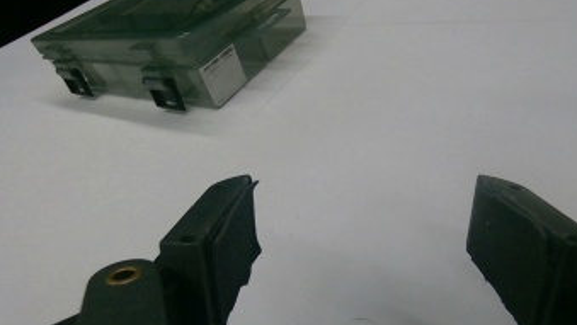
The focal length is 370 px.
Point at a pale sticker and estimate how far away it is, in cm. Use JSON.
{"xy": [222, 72], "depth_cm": 24.8}
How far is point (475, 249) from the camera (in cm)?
9.9
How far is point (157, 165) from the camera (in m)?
0.224
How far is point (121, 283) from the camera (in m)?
0.066
